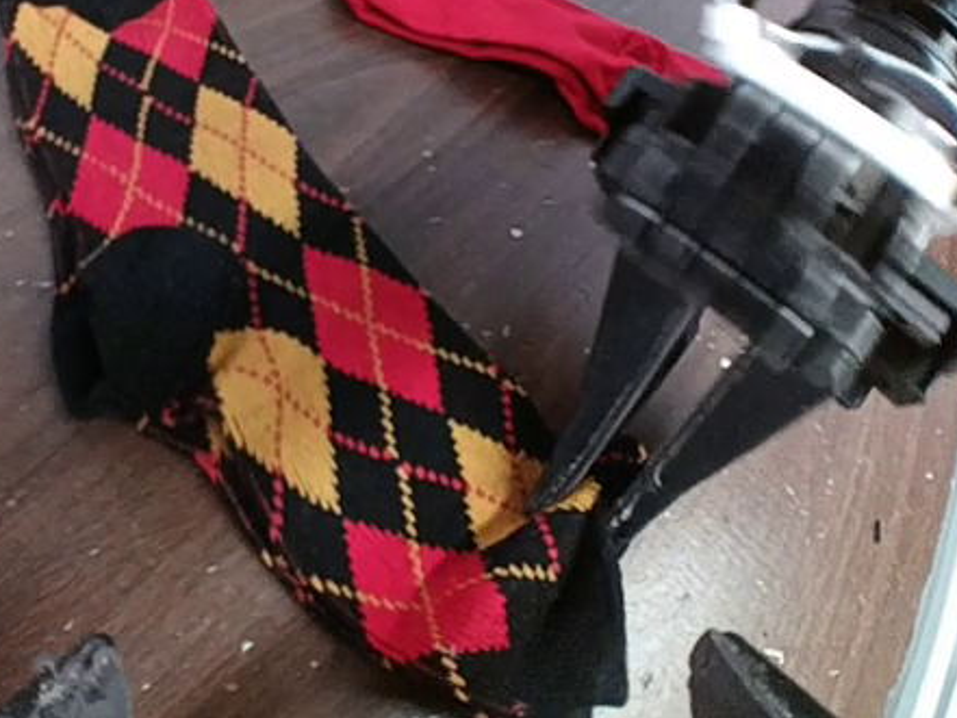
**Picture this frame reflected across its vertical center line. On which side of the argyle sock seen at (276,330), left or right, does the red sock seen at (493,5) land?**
left

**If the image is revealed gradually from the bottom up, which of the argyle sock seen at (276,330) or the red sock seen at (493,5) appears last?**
the red sock

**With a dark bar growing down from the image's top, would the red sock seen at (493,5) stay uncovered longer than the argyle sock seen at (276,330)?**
no

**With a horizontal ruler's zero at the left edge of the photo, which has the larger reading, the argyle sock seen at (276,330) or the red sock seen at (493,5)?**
the red sock

